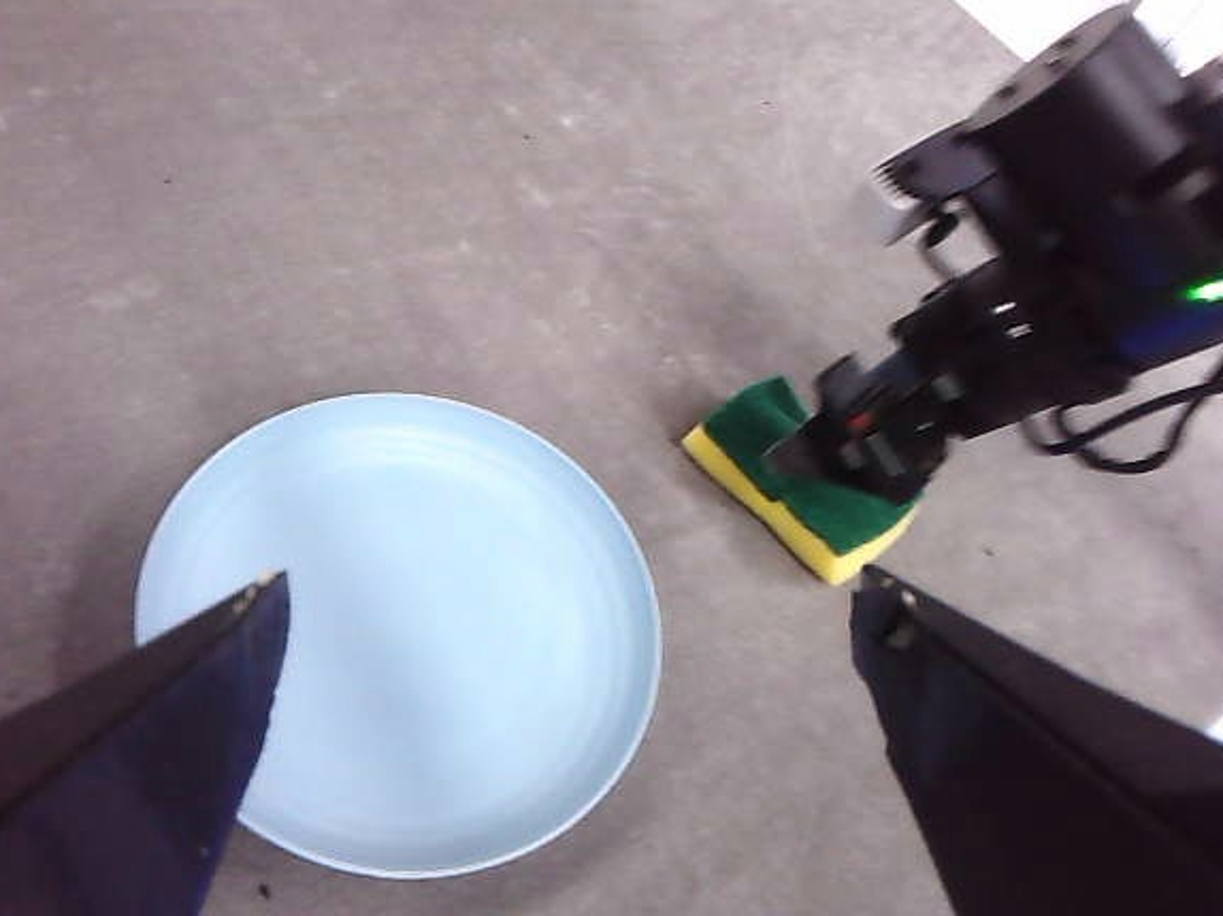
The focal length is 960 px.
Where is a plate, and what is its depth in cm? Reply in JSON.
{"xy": [467, 682], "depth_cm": 38.7}
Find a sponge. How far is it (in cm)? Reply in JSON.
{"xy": [838, 527], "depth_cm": 46.5}
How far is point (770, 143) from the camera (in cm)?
73.2
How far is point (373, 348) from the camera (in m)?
0.489
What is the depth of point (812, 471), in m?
0.467
